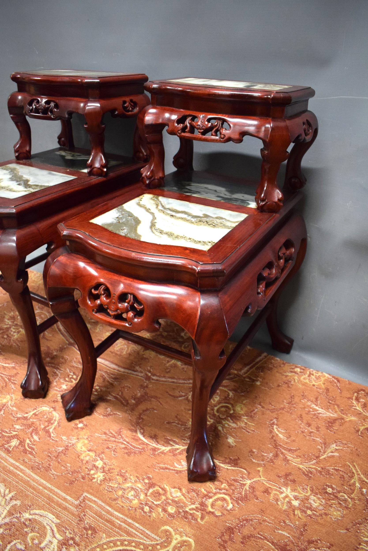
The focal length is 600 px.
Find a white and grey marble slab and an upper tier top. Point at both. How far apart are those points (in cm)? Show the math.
White and grey marble slab: pixel (170, 222), depth ≈ 120.7 cm
Upper tier top: pixel (230, 90), depth ≈ 118.8 cm
Difference in the image plane ≈ 28.7 cm
Depth difference = 120.7 − 118.8 = 1.9 cm
Distance = √(difference in the image plane² + depth difference²) = √(28.7² + 1.9²) = 28.8 cm
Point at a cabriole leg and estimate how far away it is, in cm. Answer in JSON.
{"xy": [203, 384], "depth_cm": 116.0}
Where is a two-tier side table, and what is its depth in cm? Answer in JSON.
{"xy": [190, 244], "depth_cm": 112.4}
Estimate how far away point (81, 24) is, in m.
1.663
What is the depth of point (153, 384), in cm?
153.1
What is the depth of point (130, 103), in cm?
148.9
